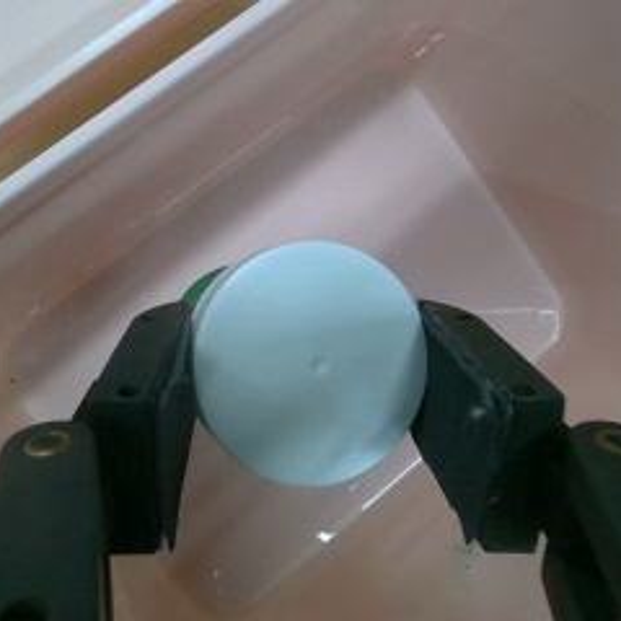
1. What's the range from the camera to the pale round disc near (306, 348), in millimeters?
Roughly 92mm from the viewpoint.
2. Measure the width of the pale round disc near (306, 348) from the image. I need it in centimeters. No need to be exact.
Something like 4cm.
